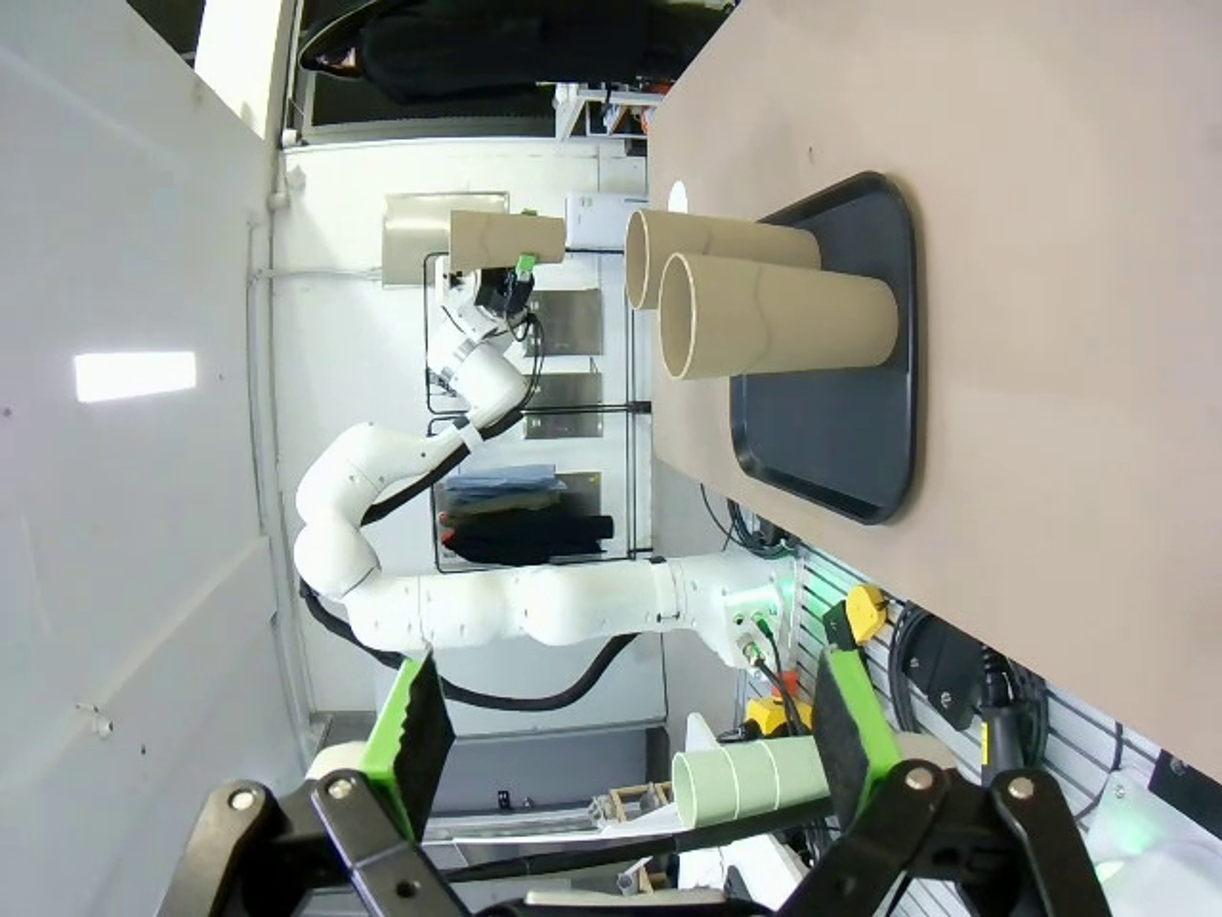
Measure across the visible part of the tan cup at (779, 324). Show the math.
Physical span ≈ 7.1 cm
Edge pixels: (779, 266), (779, 371)
Span in the image = 371 - 266 = 105 px
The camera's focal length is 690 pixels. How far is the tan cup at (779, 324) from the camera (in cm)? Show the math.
Depth = focal length * physical span / span in the image = 690 * 7.1 / 105 = 46.7 cm
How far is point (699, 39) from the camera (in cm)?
208.4
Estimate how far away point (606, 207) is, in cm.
410.1
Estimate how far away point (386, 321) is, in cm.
404.5
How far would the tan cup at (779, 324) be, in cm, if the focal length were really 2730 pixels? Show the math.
Depth = focal length * physical span / span in the image = 2730 * 7.1 / 105 = 184.6 cm
